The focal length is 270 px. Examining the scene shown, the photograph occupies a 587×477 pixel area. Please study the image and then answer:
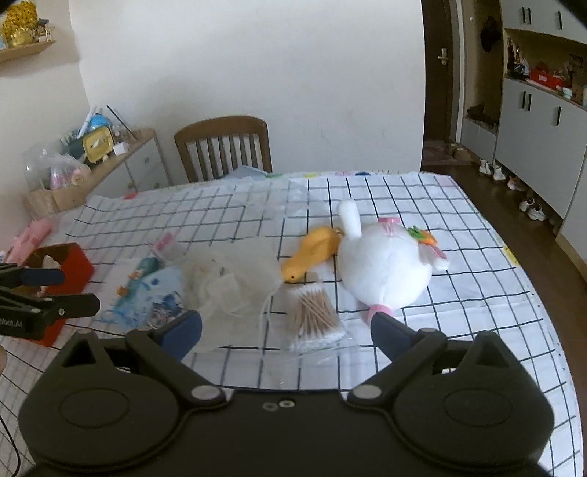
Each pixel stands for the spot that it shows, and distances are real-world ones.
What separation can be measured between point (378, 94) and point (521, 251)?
1324 mm

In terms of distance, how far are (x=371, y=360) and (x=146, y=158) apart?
120.6cm

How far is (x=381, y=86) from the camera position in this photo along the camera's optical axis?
993 mm

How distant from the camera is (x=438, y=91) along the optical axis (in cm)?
219.1

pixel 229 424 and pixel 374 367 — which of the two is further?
pixel 374 367

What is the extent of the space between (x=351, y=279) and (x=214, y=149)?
42.82 inches

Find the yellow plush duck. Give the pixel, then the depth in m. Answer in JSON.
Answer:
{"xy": [312, 252], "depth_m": 0.350}

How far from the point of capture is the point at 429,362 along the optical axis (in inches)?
2.74

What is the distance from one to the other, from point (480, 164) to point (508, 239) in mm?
1072

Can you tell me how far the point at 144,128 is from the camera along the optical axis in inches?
43.57

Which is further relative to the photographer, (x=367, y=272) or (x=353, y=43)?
(x=353, y=43)

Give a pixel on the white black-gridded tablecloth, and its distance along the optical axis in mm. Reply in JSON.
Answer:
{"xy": [459, 294], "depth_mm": 286}

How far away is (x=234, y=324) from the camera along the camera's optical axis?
296 mm

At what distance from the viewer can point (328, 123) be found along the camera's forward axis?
1.124m

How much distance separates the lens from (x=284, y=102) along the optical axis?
1.066m

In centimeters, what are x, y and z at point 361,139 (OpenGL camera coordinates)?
(34.0, 51.2, -116.6)

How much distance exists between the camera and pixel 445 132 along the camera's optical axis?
2.454 meters

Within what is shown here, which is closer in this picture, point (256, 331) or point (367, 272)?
point (367, 272)

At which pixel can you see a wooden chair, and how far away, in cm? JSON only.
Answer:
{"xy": [224, 146], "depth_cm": 114.7}

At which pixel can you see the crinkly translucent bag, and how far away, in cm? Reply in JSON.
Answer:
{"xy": [224, 279], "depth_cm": 28.8}

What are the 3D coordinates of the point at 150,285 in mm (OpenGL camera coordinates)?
(-171, -43, -308)
